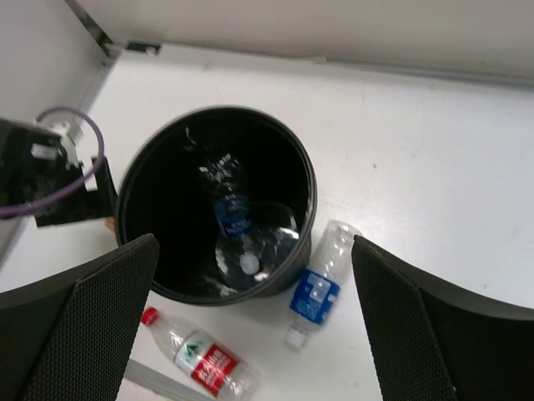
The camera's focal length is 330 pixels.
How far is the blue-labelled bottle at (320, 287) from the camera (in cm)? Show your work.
Physical size ~ 6.3 cm
Edge pixels: (301, 278), (337, 295)
Apparent size = sqrt((337 - 301)**2 + (295 - 278)**2) = 40 px
Distance from the camera = focal length * physical size / apparent size = 330 * 6.3 / 40 = 52.0 cm
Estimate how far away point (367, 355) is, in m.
0.519
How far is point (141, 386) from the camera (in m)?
0.574
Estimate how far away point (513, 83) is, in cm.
61.8
